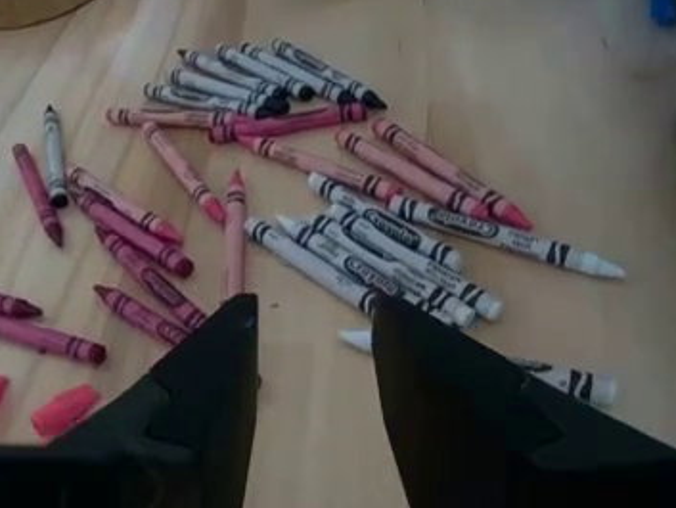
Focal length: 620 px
[request] I want to know the distance between the gripper fingertips and the silvery grey crayon at (479, 230).
[reply] Roughly 0.159m.
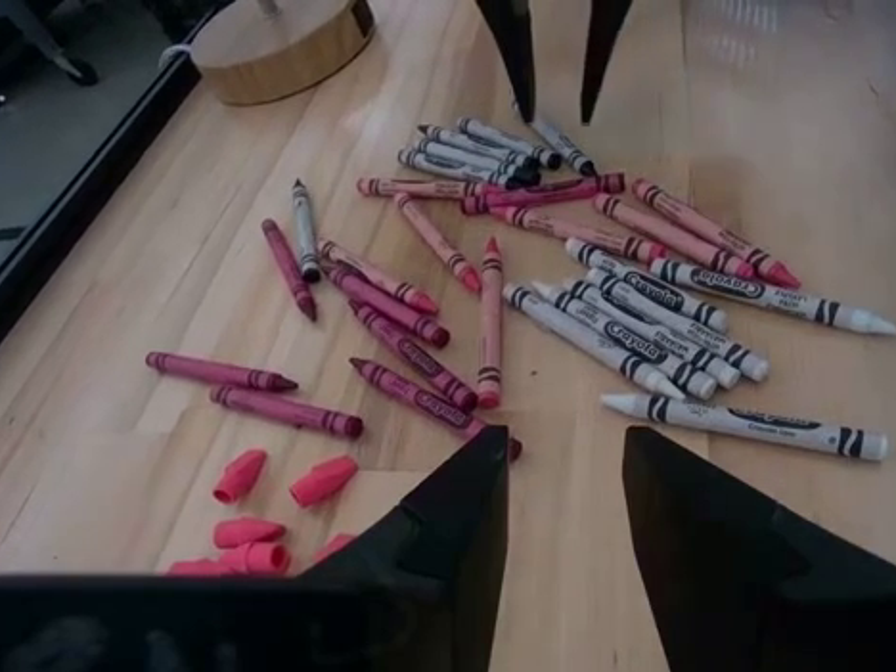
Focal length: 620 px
[request] I want to know the distance between the gripper fingertips and the dark red crayon at (284, 410).
[reply] Roughly 0.184m.
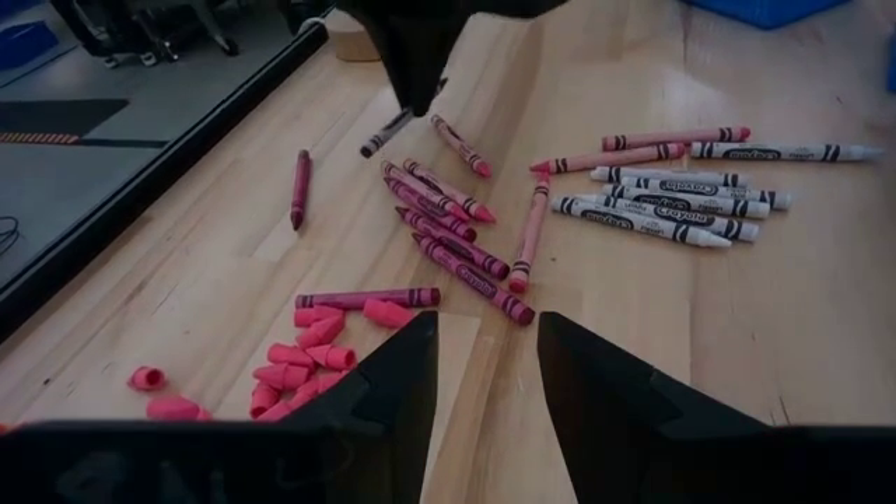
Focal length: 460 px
[request] I want to know the distance between the gripper fingertips and the dark red crayon at (521, 314).
[reply] Roughly 0.106m.
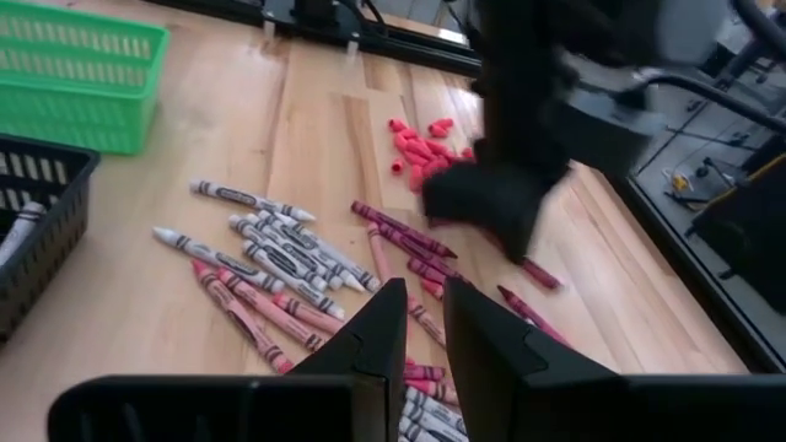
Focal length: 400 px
[request] I want to know the distance between the gripper fingertips and the black basket at (47, 170).
[reply] Roughly 0.229m.
